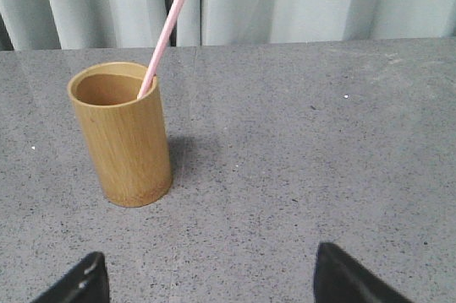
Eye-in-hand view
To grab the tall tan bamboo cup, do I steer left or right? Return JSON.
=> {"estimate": "left"}
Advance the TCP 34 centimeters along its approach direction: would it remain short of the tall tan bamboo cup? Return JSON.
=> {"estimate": false}
